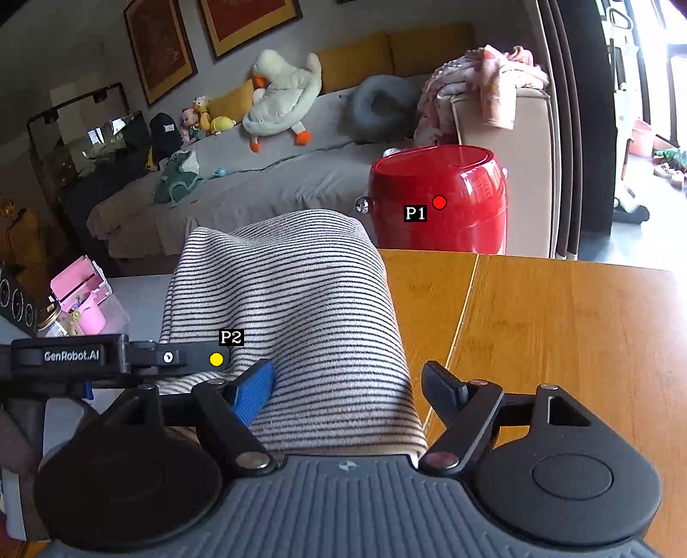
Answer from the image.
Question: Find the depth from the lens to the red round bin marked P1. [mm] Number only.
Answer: 461

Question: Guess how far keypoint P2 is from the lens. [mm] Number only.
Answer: 163

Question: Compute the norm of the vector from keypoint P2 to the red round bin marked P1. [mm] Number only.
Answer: 403

